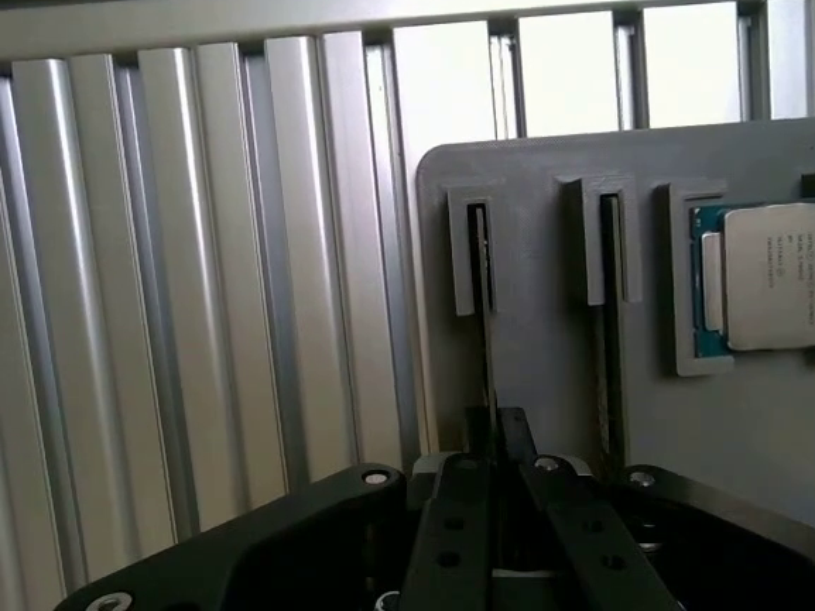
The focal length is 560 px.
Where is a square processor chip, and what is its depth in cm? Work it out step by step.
Position in the image: (780, 268)
Opposite edges: (776, 204), (787, 347)
Span in pixels = sqrt((787 - 776)^2 + (347 - 204)^2) = 143 px
Physical span ≈ 4.2 cm
Distance from the camera = focal length * physical span / span in pixels = 560 * 4.2 / 143 = 16.4 cm
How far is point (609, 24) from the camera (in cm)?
17.6
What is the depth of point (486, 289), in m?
0.147
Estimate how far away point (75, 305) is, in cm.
18.0
